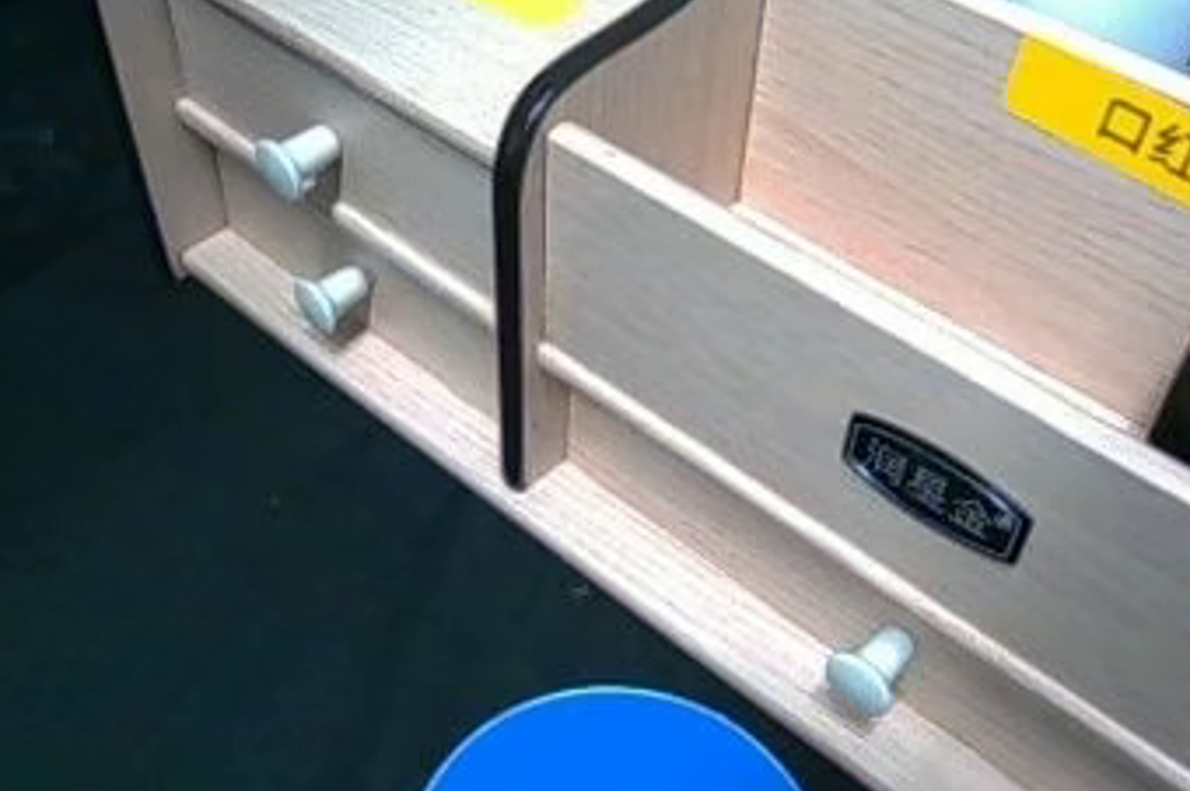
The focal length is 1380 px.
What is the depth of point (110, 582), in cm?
26.8
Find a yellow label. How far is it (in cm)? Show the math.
Location: (1146, 134)
Edges: (1129, 172), (1168, 98)
Apparent span = sqrt((1168 - 1129)^2 + (172 - 98)^2) = 84 px
Real span: about 1.2 cm
Depth = focal length * real span / apparent span = 1380 * 1.2 / 84 = 19.7 cm
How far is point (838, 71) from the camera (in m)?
0.241
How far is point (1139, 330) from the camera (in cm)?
22.6
